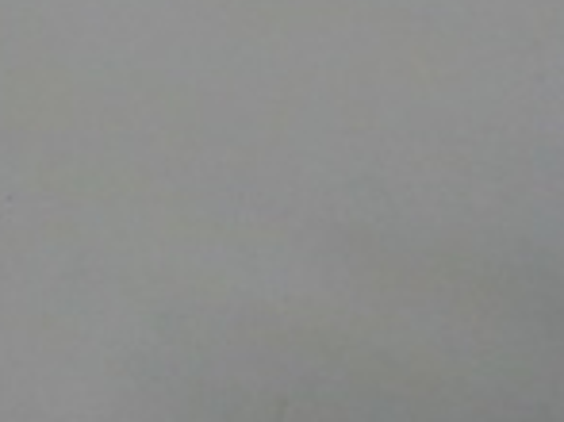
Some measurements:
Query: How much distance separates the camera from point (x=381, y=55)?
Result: The camera is 0.250 m from point (x=381, y=55).
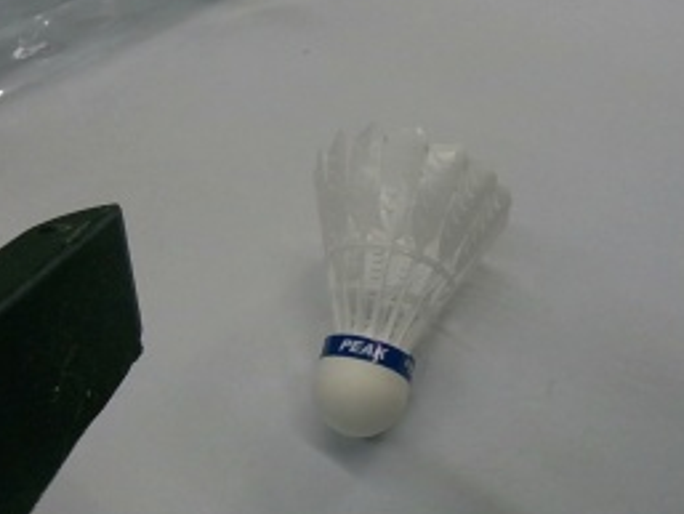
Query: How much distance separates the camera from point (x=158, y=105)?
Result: The camera is 0.309 m from point (x=158, y=105).
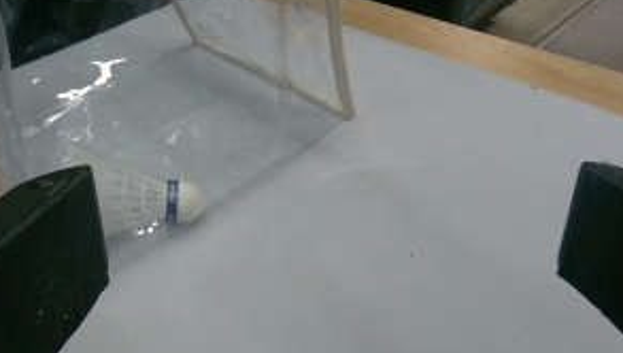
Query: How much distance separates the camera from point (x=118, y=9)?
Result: The camera is 0.483 m from point (x=118, y=9).
